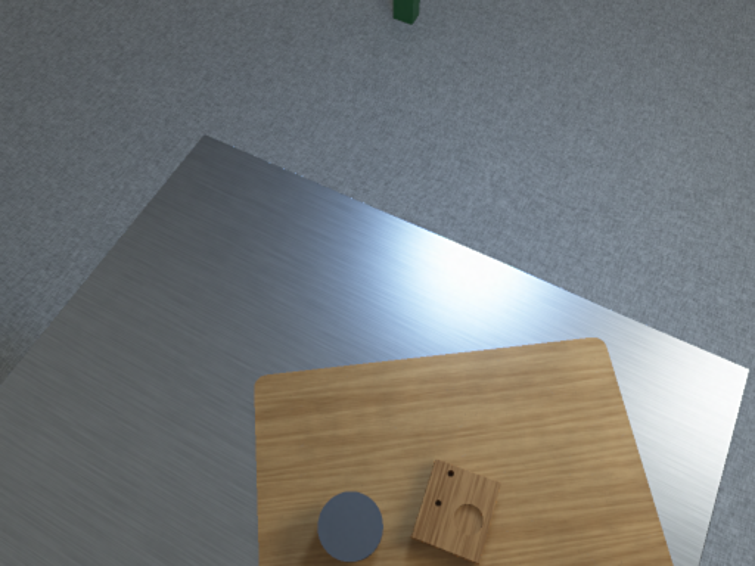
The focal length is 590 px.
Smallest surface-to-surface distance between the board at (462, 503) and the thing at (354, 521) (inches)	1.1
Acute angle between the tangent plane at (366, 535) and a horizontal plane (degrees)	0
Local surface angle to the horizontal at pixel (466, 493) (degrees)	0
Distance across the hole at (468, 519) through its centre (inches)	1.2
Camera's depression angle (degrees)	64
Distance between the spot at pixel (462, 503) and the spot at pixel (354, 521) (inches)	4.3
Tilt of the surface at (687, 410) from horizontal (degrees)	0
